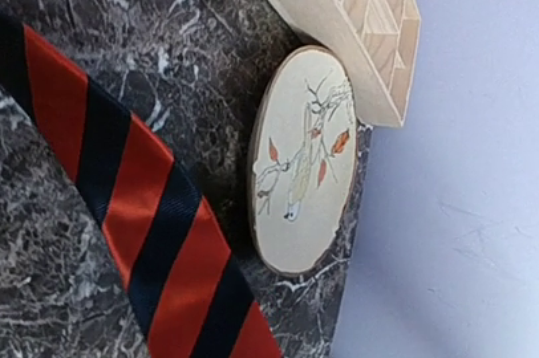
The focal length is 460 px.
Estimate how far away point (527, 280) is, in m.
0.510
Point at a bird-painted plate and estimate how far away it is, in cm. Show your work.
Pixel: (303, 138)
Endpoints: (296, 275), (309, 46)
Size in pixels = sqrt((309 - 296)^2 + (275 - 46)^2) = 229 px
Physical size ≈ 19.1 cm
Distance = focal length * physical size / size in pixels = 460 * 19.1 / 229 = 38.4 cm
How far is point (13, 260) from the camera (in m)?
0.202
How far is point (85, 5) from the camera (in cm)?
19.9
